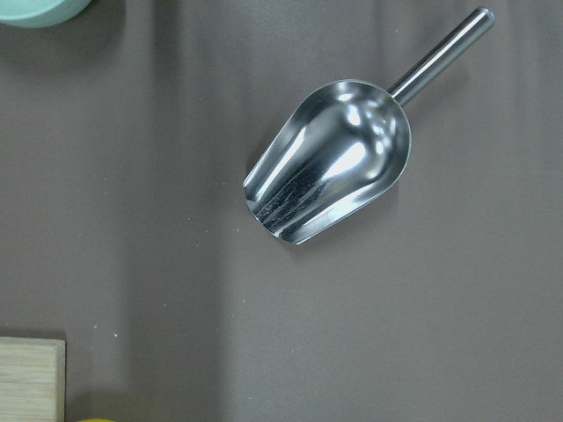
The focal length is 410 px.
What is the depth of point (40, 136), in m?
0.363
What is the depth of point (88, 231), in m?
0.363
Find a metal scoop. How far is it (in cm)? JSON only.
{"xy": [339, 153], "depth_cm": 33.6}
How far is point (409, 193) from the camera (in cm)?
36.1
